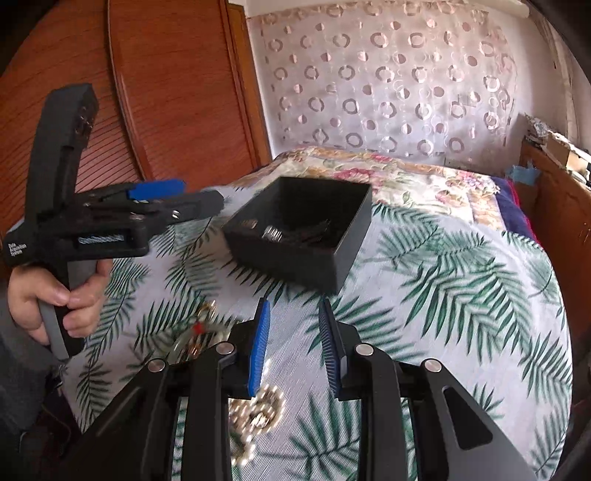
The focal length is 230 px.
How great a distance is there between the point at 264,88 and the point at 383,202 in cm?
187.8

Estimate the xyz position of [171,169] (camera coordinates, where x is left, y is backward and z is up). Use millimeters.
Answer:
(551, -871, 358)

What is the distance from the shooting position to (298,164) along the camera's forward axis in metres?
1.22

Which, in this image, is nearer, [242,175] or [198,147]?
[198,147]

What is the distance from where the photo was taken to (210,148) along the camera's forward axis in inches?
41.00

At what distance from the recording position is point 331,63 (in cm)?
145.8

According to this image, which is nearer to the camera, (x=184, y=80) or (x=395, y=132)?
(x=184, y=80)

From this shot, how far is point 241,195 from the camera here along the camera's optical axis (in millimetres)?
415

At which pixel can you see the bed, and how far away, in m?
(461, 259), 0.209 m

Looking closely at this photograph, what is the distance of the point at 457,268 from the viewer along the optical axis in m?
0.20

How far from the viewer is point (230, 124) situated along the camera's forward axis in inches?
43.52

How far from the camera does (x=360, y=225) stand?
0.23 meters

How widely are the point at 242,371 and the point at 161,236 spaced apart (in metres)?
0.36

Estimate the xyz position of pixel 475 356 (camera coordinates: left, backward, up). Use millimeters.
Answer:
(-151, -128, -89)

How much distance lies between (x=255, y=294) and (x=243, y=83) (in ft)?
4.46

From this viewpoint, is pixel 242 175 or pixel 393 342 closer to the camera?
pixel 393 342

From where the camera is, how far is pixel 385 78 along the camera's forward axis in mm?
1358

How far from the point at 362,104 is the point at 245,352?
2090mm
